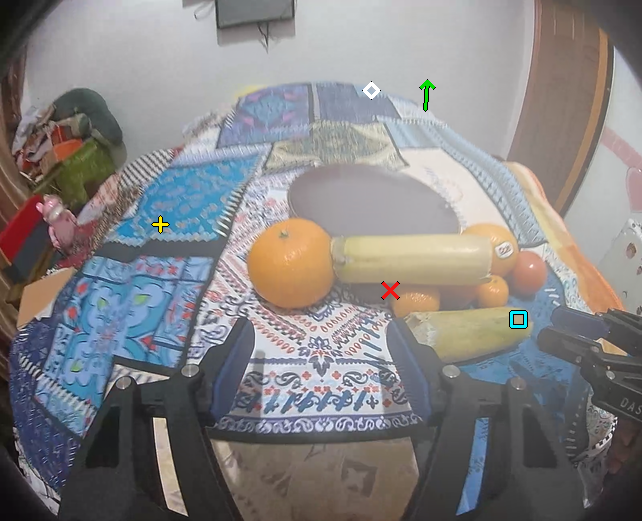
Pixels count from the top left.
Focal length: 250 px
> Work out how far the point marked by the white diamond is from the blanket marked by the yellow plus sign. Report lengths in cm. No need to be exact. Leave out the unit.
65
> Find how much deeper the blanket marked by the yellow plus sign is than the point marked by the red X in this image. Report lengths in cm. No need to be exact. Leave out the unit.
7
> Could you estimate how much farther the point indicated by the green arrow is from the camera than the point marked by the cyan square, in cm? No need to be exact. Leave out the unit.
105
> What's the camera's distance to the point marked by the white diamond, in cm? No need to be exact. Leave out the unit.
59
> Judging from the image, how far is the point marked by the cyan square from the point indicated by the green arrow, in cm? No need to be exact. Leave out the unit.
169
